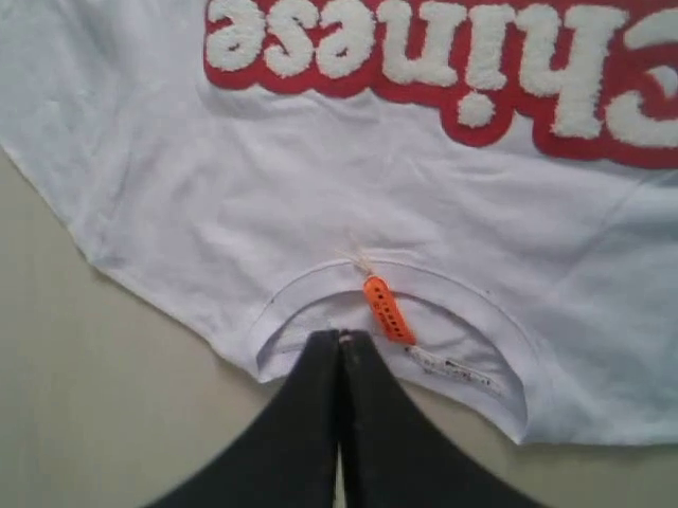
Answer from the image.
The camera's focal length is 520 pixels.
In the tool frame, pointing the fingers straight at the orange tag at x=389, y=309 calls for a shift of 3.0 centimetres right and 8.3 centimetres down.
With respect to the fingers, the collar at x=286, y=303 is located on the left.
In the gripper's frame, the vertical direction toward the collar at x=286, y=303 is down.
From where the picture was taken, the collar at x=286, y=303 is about 35.4 centimetres away.
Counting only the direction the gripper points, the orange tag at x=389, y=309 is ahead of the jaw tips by 17.6 centimetres.
